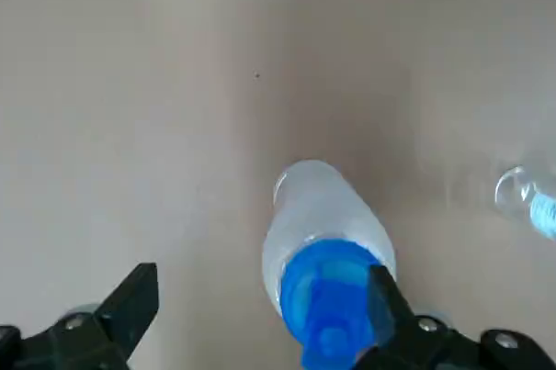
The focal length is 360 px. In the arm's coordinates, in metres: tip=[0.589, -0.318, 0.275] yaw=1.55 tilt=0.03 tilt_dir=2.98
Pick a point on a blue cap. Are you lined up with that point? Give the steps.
Blue cap: pixel (323, 306)
Where the gripper would land: (279, 174)
Offset right in the picture ≈ 0.026 m
Offset up in the picture ≈ -0.020 m
Picture right, in the arm's axes = (cos(yaw), sin(yaw)) = (cos(1.55), sin(1.55)) = (0.021, 1.000)
Picture up, in the arm's axes = (-sin(yaw), cos(yaw)) = (-1.000, 0.021)
Move = offset right × picture right + offset up × picture up = 0.026 × (0.021, 1.000) + (-0.020) × (-1.000, 0.021) = (0.021, 0.026) m
Goal = tip + move = (0.589, -0.318) + (0.021, 0.026) = (0.610, -0.292) m
Distance to move = √(0.021² + 0.026²) = 0.033 m
Lined up (within 0.02 m)? 0.033 ≥ 0.02, so no
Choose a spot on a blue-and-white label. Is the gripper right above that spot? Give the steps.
Blue-and-white label: pixel (550, 214)
Where the gripper would land: (279, 174)
Offset right in the picture ≈ 0.260 m
Offset up in the picture ≈ -0.025 m
Picture right, in the arm's axes = (cos(yaw), sin(yaw)) = (cos(1.55), sin(1.55)) = (0.021, 1.000)
Picture up, in the arm's axes = (-sin(yaw), cos(yaw)) = (-1.000, 0.021)
Move = offset right × picture right + offset up × picture up = 0.260 × (0.021, 1.000) + (-0.025) × (-1.000, 0.021) = (0.030, 0.259) m
Goal = tip + move = (0.589, -0.318) + (0.030, 0.259) = (0.619, -0.059) m
Distance to move = √(0.030² + 0.259²) = 0.261 m
Lined up (within 0.02 m)? 0.261 ≥ 0.02, so no
